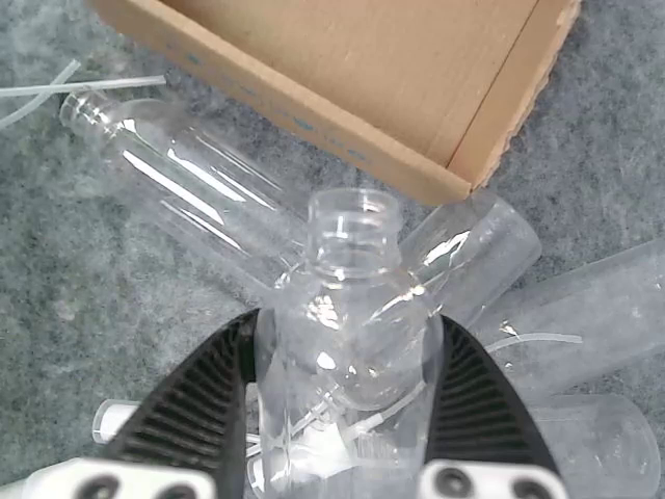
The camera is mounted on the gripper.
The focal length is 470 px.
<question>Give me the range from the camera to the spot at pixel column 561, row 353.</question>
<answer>About 8.2 inches</answer>
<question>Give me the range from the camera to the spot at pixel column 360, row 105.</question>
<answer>About 8.1 inches</answer>
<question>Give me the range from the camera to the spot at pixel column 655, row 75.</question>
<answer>About 8.3 inches</answer>
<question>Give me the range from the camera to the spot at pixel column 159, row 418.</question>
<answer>About 3.5 inches</answer>
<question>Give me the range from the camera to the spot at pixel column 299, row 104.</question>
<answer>About 6.2 inches</answer>
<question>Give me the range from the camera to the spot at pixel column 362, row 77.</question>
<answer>About 8.1 inches</answer>
